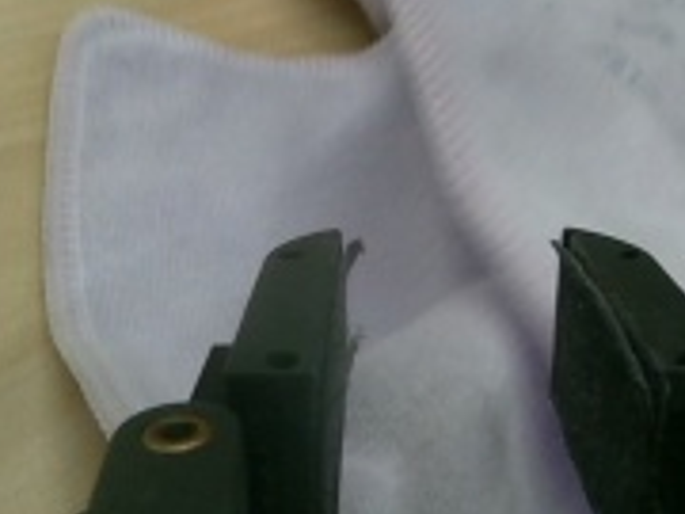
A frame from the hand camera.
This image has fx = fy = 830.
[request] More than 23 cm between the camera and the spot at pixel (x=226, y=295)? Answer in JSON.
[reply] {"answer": false}
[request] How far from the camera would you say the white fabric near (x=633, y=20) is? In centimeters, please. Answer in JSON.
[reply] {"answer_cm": 26.0}
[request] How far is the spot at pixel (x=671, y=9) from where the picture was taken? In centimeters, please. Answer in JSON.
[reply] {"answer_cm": 27.4}
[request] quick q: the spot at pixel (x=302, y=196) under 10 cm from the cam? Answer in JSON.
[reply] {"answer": false}
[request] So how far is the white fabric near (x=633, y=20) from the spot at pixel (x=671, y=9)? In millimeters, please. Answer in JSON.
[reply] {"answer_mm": 24}
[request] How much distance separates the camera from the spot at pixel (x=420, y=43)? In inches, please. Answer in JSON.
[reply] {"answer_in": 7.1}
